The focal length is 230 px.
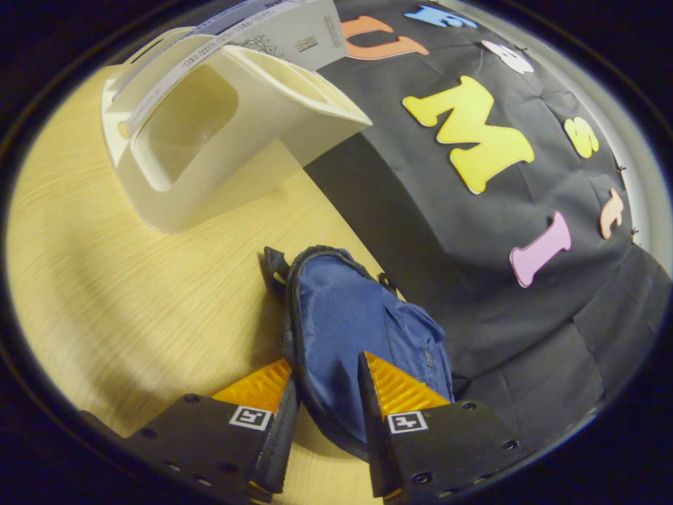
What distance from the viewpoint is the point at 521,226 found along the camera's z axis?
555 millimetres

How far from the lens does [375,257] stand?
2.330ft

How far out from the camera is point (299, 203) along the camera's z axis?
45.0 cm

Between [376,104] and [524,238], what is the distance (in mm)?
641

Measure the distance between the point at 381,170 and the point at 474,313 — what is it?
61.9 cm

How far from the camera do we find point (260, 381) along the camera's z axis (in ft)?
0.305

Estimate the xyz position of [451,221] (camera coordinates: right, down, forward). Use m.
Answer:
(0.333, -0.110, 0.607)

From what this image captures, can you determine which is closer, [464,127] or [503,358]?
[464,127]

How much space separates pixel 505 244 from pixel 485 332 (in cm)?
38.8

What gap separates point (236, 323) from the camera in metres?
0.160

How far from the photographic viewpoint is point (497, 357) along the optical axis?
2.265 ft

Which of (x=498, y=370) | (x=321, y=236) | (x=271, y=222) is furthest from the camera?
(x=498, y=370)

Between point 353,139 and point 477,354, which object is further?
point 477,354

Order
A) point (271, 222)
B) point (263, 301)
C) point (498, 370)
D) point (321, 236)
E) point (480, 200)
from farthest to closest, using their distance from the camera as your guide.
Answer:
point (498, 370) > point (480, 200) > point (321, 236) > point (271, 222) > point (263, 301)

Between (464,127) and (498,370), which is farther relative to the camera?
(498,370)

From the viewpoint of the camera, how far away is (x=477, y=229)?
594mm

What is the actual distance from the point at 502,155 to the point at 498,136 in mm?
72

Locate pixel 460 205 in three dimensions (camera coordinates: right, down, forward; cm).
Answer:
(35.6, -16.1, 58.7)

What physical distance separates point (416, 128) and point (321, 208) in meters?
0.382

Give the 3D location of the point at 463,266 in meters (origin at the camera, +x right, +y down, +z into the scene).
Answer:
(0.395, 0.039, 0.644)

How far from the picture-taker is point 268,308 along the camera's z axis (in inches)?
7.97

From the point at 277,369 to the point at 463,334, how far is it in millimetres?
844

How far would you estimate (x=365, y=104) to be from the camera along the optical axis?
0.535 metres
